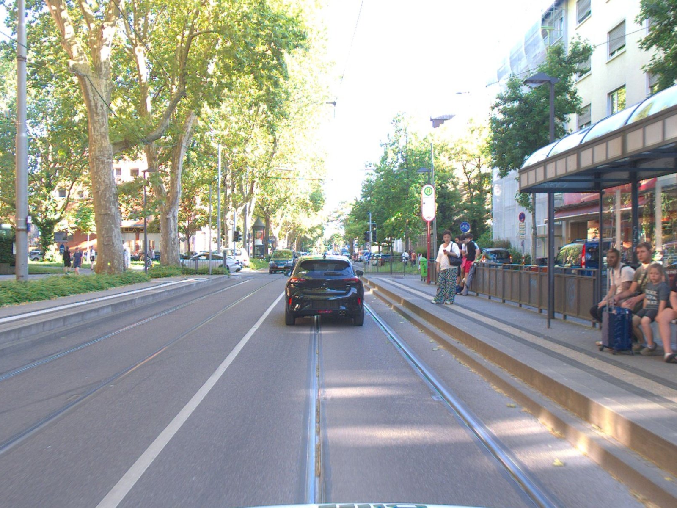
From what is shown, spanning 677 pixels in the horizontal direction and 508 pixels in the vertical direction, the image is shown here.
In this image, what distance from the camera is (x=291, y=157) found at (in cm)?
6239

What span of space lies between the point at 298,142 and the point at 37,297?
149 feet

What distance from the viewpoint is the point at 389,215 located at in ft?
244

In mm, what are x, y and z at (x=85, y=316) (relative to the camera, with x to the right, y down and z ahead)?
(-5215, 1222, 14079)

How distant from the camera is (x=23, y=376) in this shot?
871 cm

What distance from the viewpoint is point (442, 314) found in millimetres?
13366

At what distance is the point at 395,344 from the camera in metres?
11.6

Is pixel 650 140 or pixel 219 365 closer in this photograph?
pixel 650 140

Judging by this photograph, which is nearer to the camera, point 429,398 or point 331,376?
point 429,398

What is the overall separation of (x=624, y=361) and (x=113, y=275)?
21.3 meters

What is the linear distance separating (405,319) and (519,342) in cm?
648

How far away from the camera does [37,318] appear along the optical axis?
497 inches

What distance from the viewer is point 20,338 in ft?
36.1

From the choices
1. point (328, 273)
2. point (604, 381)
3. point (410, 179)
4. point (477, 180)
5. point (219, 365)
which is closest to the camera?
point (604, 381)

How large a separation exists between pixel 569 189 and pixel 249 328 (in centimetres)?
653

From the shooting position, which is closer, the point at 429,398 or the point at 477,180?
the point at 429,398

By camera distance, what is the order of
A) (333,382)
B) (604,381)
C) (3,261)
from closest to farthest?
(604,381)
(333,382)
(3,261)

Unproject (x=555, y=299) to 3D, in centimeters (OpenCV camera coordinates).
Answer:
(425, 84, 1336)

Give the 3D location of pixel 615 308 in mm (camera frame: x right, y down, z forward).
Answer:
(3428, 648, 8476)

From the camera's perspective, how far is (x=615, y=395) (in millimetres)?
5765

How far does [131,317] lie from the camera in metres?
16.2

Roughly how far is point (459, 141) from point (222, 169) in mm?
25789

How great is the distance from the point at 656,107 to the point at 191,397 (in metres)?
5.58
